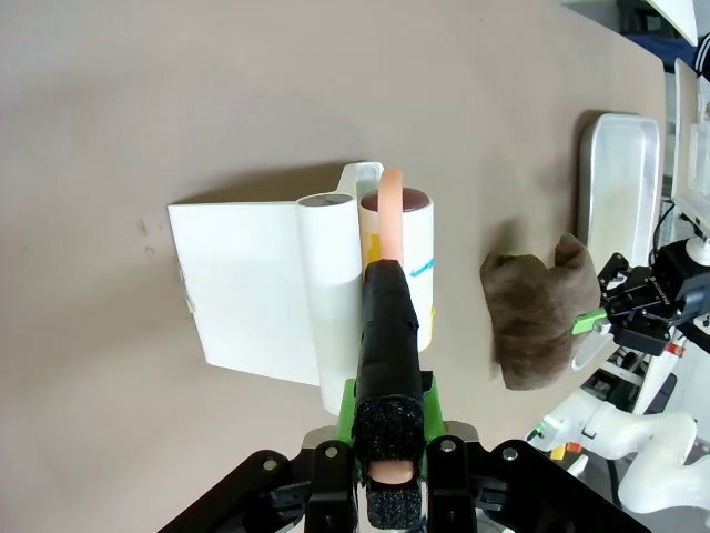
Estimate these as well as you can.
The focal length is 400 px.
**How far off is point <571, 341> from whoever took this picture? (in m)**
It's roughly 0.368 m from the lens.

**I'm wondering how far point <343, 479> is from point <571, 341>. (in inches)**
I'd say 14.0 in.

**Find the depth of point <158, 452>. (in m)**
It's about 0.239 m away.

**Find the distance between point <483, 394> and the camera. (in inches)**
Roughly 17.3 in from the viewpoint.

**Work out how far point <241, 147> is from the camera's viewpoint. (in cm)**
Point <241, 147> sits about 21.8 cm away.

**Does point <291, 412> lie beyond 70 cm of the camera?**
No.

